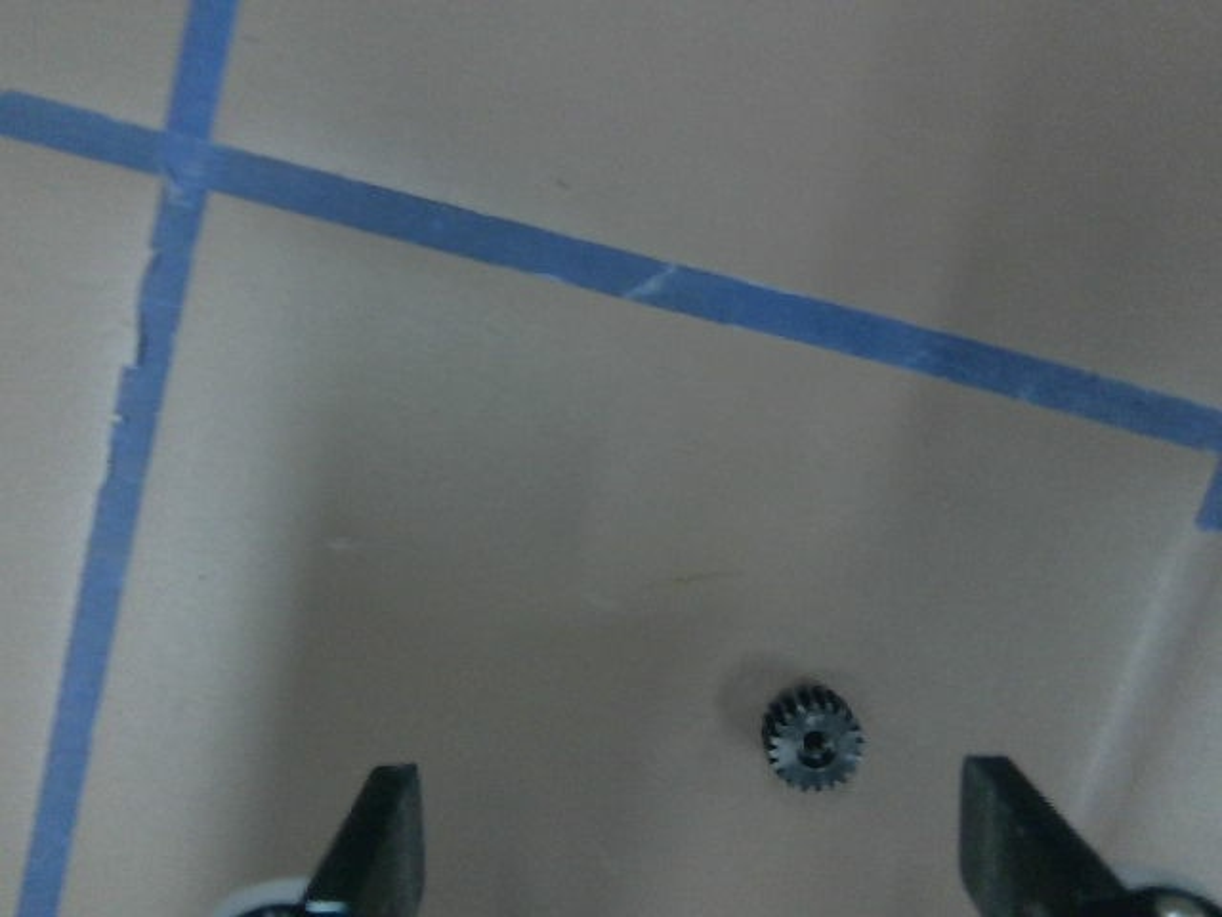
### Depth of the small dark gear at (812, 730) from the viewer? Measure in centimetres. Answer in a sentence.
The small dark gear at (812, 730) lies at roughly 19.4 cm from the camera.

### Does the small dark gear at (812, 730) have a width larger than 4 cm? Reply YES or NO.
NO

